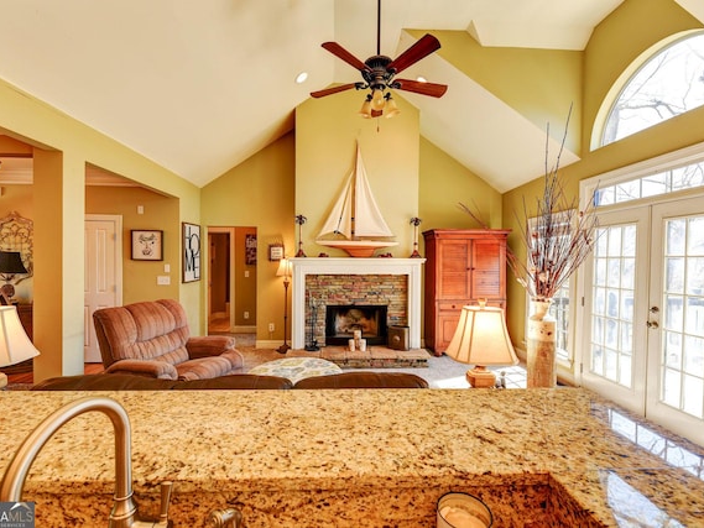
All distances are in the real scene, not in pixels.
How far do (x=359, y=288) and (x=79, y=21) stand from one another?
3.89 metres

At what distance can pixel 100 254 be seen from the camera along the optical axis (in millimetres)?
4488

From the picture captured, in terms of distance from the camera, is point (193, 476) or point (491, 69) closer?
point (193, 476)

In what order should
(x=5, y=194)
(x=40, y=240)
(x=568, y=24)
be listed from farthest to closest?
(x=5, y=194), (x=568, y=24), (x=40, y=240)

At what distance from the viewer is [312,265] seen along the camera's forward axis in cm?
490

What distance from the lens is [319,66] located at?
13.9 feet

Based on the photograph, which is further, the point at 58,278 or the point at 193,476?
the point at 58,278

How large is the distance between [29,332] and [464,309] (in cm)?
500

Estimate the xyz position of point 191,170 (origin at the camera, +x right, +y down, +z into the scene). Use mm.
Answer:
(-2144, -1257, 4653)

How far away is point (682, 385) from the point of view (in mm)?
2642

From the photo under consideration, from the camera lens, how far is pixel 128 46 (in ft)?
7.83

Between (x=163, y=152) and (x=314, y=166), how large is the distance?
194 cm

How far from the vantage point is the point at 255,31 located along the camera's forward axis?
3.03 m

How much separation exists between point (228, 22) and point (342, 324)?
388cm

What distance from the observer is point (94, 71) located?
240 cm

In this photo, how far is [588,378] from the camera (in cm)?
363

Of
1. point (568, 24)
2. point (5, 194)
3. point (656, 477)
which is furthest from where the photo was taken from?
point (5, 194)

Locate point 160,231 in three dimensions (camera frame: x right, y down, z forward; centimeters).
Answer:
(-251, -42, 457)

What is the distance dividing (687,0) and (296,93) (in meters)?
3.72

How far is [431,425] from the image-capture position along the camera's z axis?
35.5 inches

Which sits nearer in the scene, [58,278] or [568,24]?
[58,278]

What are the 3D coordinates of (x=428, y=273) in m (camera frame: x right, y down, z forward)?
(1.19, 0.15, 5.39)

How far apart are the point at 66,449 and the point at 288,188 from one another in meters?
5.10
